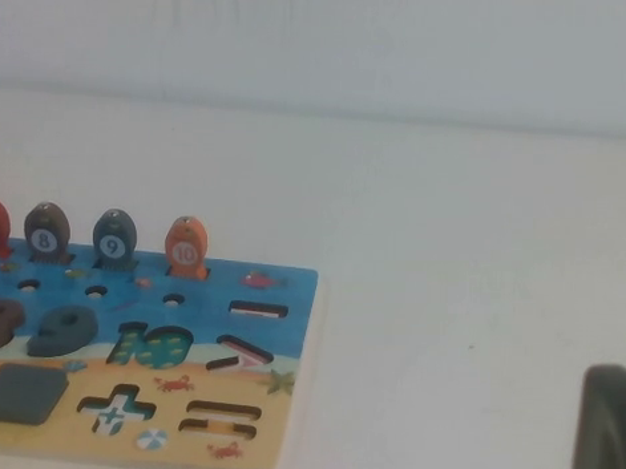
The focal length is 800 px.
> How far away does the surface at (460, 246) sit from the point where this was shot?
Maybe 54.0 centimeters.
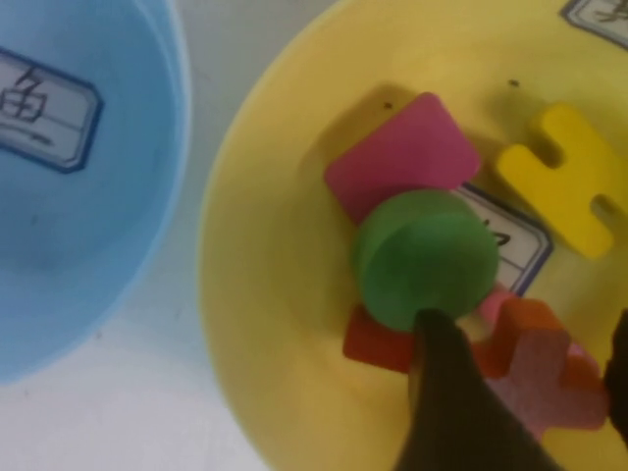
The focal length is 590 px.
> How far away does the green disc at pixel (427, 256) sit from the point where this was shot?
Maybe 13.5 centimeters.
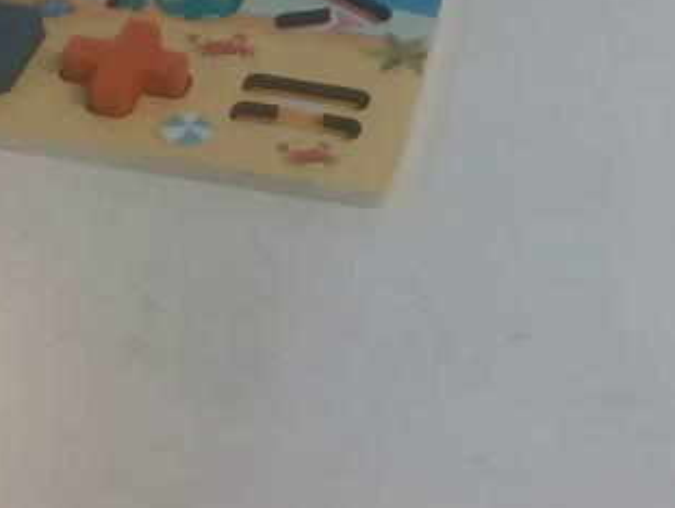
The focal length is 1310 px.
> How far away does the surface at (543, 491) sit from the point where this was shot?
Maybe 27.0 centimeters.
